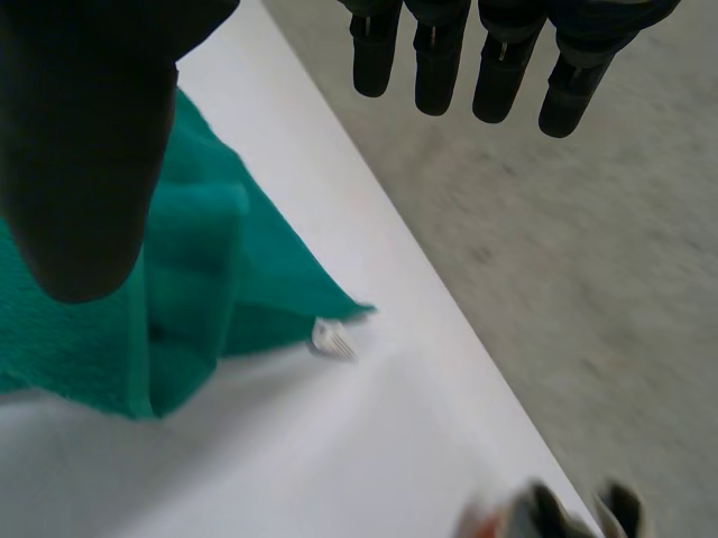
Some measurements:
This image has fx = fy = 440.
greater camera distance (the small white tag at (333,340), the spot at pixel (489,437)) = the spot at pixel (489,437)
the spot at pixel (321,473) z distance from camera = 11.2 inches
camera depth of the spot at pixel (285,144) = 20.6 inches
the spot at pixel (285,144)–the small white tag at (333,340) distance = 10.3 inches
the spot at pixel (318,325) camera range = 14.5 inches
